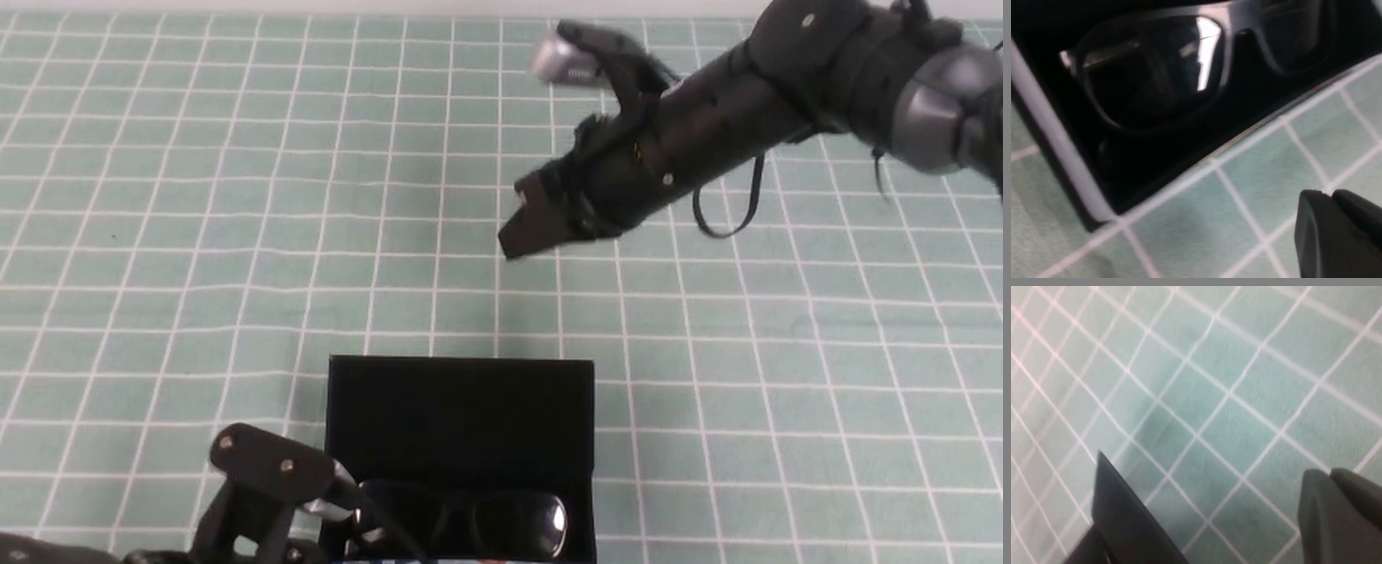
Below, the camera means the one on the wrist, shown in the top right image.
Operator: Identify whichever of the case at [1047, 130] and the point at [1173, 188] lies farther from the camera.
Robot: the point at [1173, 188]
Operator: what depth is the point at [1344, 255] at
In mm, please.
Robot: 71 millimeters
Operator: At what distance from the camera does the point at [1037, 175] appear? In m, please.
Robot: 0.121 meters
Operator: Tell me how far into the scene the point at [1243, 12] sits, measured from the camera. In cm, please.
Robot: 13.5 centimeters
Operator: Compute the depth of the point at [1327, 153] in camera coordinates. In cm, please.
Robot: 17.7 centimeters
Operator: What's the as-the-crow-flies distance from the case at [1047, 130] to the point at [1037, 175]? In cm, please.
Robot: 1.6 centimeters
